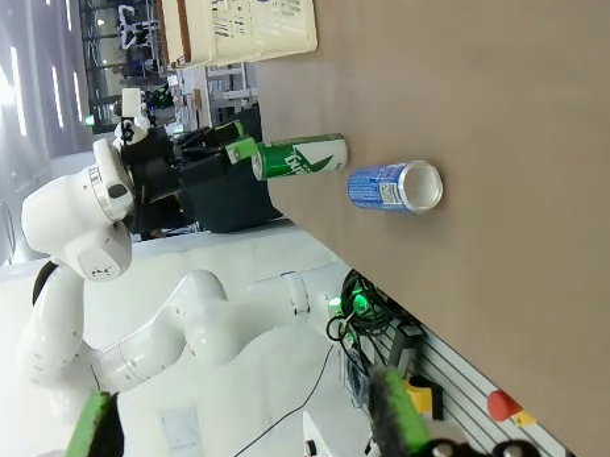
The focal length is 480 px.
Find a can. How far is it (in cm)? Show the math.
Location: (410, 186)
Edge pixels: (395, 165), (395, 211)
Size in the image = 211 − 165 = 46 px
Real size ≈ 4.7 cm
Depth = focal length × real size ÷ size in the image = 480 × 4.7 ÷ 46 = 49.0 cm
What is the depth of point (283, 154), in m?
0.64
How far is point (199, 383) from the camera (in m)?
2.15
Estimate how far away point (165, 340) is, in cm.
90.8
